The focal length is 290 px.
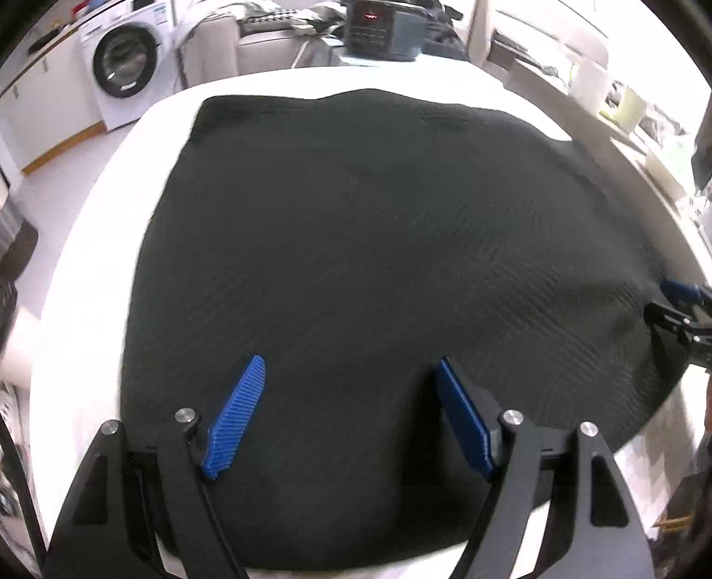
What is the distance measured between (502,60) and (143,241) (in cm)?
295.7

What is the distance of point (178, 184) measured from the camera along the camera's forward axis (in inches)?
8.07

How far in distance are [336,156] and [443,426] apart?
218 millimetres

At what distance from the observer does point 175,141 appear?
260mm

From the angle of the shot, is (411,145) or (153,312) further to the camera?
(411,145)

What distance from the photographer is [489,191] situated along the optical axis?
221 millimetres

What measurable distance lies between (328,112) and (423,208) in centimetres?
16.1

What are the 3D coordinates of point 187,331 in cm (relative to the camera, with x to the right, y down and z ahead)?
(-9.3, 2.4, 13.9)

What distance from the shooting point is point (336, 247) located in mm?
176

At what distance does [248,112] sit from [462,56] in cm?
131.9

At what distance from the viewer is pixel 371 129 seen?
0.254 m

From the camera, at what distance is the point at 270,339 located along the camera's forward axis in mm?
142

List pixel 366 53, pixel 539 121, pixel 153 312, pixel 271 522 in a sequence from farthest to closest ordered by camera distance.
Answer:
pixel 366 53
pixel 539 121
pixel 153 312
pixel 271 522

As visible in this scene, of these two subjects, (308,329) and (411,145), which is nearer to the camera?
(308,329)

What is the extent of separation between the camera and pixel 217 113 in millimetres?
237

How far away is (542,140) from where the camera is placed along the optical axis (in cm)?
29.4

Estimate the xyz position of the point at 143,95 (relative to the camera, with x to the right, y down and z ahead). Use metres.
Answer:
(-1.424, -1.302, 1.193)
